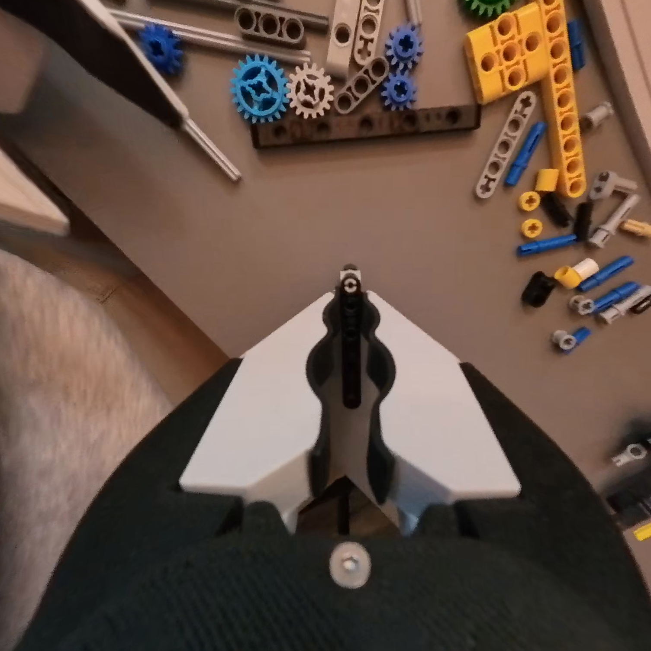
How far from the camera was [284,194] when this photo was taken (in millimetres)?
147

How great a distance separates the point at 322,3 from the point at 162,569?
166 mm

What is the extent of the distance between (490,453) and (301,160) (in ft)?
0.41

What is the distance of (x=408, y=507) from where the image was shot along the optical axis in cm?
7.2

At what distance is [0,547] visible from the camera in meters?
0.14

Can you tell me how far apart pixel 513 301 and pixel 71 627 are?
0.564 feet

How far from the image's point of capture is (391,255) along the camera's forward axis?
0.503ft

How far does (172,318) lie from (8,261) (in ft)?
0.23

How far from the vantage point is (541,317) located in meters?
0.16

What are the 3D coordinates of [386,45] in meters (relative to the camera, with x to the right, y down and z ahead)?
(0.023, -0.099, 0.121)

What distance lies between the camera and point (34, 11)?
0.10m

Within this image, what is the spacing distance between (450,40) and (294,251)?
0.322 ft

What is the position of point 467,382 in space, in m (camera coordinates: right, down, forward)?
(0.036, 0.014, 0.085)

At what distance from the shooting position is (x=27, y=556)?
148 mm

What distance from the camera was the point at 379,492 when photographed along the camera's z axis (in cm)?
7.7

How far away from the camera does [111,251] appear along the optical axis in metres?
0.19

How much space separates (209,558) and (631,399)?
0.712 ft

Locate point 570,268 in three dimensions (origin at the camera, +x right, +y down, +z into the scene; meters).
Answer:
(0.110, -0.025, 0.145)
